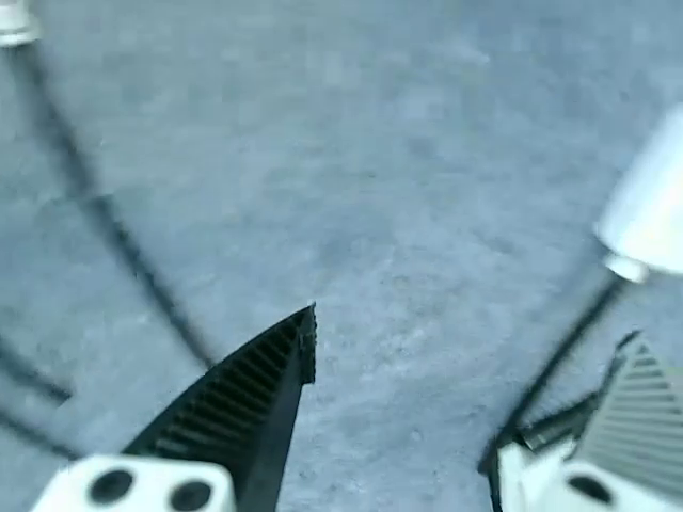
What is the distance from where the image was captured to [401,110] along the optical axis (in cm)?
15.6

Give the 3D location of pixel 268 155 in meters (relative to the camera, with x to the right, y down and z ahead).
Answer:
(-0.025, -0.035, 0.161)

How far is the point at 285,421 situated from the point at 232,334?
9.4cm

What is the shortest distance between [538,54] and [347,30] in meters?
0.06

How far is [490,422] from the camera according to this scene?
22.3 cm

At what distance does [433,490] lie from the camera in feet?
0.80

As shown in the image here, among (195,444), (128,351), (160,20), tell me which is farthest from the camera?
(128,351)

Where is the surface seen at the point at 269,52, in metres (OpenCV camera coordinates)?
(-0.022, -0.063, 0.148)

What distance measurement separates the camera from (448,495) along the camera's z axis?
0.804 ft

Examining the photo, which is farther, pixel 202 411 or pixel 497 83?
pixel 497 83

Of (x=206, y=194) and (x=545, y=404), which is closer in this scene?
(x=206, y=194)

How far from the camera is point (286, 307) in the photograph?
0.19 m

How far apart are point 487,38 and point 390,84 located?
3.2 centimetres

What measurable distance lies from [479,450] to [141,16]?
223 mm

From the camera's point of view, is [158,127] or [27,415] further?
[27,415]

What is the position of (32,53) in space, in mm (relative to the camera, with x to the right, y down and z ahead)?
(-94, -62, 147)

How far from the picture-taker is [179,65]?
0.15m

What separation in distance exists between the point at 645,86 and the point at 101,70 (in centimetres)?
17.0

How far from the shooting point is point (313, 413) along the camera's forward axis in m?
0.21

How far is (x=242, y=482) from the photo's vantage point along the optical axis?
0.261 feet

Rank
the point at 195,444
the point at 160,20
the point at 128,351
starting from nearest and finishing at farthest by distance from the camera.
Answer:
the point at 195,444
the point at 160,20
the point at 128,351

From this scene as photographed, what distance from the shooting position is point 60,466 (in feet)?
0.75
